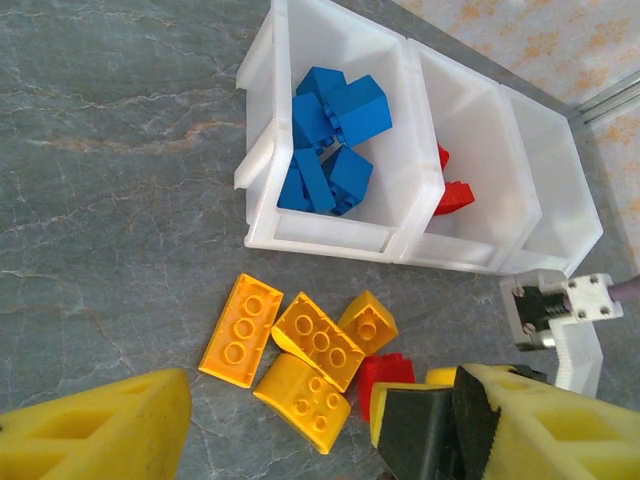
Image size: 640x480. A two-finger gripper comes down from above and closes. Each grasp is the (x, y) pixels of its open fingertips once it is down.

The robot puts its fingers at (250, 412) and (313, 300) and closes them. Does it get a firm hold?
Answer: Yes

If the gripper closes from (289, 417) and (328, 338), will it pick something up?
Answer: No

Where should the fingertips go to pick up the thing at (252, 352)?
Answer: [[250, 417], [315, 299]]

